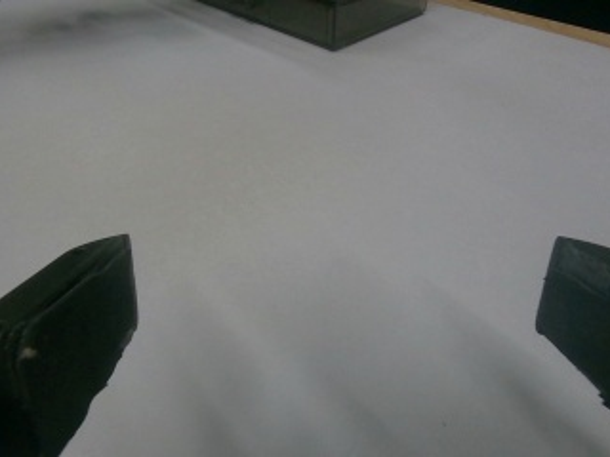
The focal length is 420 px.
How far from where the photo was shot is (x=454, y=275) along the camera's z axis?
0.573ft

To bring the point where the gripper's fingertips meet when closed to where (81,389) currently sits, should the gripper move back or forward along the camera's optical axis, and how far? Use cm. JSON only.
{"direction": "back", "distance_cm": 4.5}

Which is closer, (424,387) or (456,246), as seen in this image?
(424,387)

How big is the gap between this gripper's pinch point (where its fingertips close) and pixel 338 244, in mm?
75

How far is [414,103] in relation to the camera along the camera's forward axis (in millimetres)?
275

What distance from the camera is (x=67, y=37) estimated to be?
367mm

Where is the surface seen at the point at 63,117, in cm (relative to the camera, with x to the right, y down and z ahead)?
(-16.0, -7.4, 26.8)

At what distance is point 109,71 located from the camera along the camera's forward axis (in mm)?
315

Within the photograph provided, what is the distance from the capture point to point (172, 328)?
0.156 metres

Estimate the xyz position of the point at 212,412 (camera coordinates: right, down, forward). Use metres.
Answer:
(-0.030, 0.060, 0.134)

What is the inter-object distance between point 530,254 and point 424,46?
0.225 m

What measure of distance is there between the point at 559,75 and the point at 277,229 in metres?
0.252

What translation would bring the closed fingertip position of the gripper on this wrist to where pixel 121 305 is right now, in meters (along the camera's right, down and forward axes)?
(-0.041, 0.008, -0.034)

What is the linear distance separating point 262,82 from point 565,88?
8.32 inches

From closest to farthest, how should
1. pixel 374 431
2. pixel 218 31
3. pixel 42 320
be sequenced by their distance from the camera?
pixel 42 320
pixel 374 431
pixel 218 31

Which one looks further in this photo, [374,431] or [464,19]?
[464,19]

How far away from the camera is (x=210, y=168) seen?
227 mm

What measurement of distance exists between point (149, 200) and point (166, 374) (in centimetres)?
9.7

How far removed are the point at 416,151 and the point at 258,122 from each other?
9.8cm

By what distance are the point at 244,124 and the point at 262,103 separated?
0.089ft

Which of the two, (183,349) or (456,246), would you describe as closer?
(183,349)

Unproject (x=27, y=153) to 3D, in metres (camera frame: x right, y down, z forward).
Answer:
(-0.164, -0.045, 0.239)

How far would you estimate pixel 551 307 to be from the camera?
8.9 centimetres

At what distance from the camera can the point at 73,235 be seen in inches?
7.54

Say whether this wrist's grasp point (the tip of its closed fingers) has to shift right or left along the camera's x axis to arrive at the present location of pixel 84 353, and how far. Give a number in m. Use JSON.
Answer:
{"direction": "left", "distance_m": 0.042}

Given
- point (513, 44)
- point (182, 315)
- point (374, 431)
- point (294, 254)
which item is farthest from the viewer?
point (513, 44)

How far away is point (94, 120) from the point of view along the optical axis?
0.867 feet
